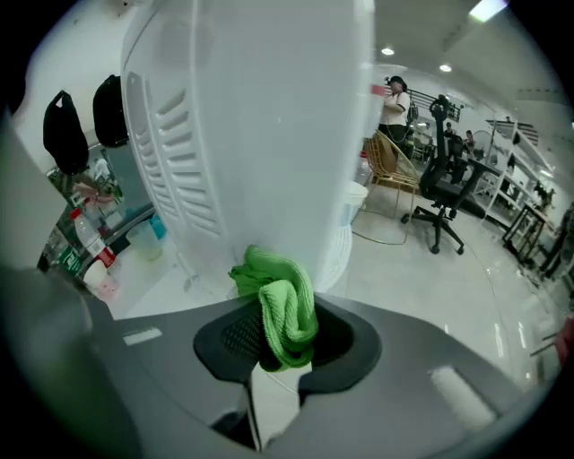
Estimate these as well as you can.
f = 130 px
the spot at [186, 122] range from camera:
6.3 cm
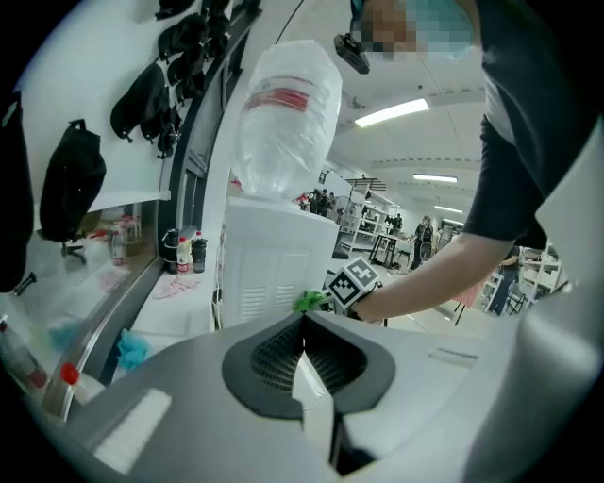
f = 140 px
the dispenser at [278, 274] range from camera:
32.0 cm
